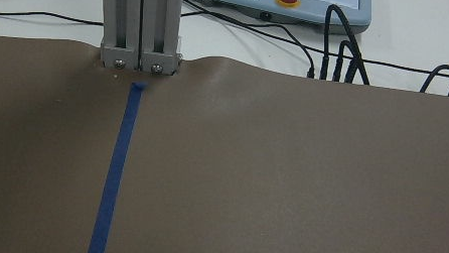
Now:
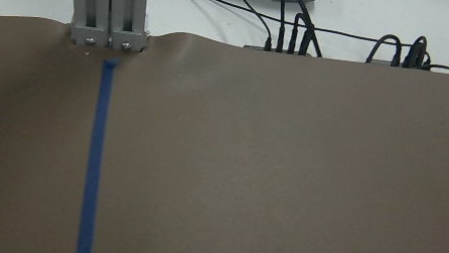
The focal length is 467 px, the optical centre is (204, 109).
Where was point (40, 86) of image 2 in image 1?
[65, 107]
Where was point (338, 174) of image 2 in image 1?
[389, 213]
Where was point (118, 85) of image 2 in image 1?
[146, 108]
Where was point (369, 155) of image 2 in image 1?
[426, 192]
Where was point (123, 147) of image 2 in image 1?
[146, 173]
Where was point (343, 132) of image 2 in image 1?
[394, 166]
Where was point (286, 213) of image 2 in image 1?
out of view
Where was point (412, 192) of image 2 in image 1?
out of view
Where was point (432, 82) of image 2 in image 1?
out of view
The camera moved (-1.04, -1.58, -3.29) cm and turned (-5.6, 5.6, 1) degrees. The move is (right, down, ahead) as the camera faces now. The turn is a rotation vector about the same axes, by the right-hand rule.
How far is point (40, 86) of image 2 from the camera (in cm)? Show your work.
Same point in image 1: (65, 107)
Lens distortion: small
Corrected for the turn = (65, 107) rotated by (5.6, -5.6, -1) degrees = (12, 63)
Disparity in x = 12 - 40 = -28 px
Pixels from centre = 12 - 204 = -192 px
Depth = (focal length * move right - pixels from centre * move ahead) / disparity = (467 * (-1.04) - (-192) * (-3.29)) / (-28) = (-485.68 - 631.68) / (-28) = -1117.36 / (-28) = 39.9 cm
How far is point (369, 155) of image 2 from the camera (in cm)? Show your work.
Same point in image 1: (426, 192)
Lens distortion: small
Corrected for the turn = (426, 192) rotated by (5.6, -5.6, -1) degrees = (371, 140)
Disparity in y = 140 - 155 = -15 px
Pixels from centre = 140 - 109 = 31 px
Depth = (focal length * move down - pixels from centre * move ahead) / disparity = (467 * (-1.58) - 31 * (-3.29)) / (-15) = (-737.86 - (-101.99)) / (-15) = -635.87 / (-15) = 42.4 cm
